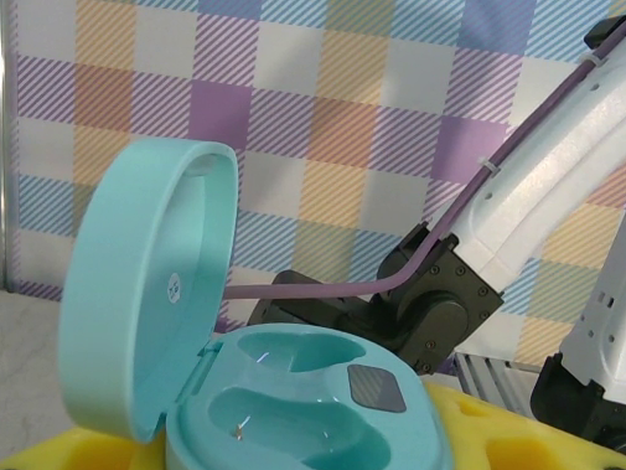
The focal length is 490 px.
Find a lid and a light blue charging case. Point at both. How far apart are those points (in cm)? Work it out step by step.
Lid: pixel (160, 189), depth ≈ 6.5 cm
Light blue charging case: pixel (301, 425), depth ≈ 7.8 cm
Offset across the image ≈ 4.1 cm
Depth offset = 7.8 - 6.5 = 1.3 cm
Distance = √(offset across the image² + depth offset²) = √(4.1² + 1.3²) = 4.3 cm
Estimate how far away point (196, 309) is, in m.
0.102
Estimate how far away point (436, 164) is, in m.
0.675
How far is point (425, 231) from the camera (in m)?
0.356
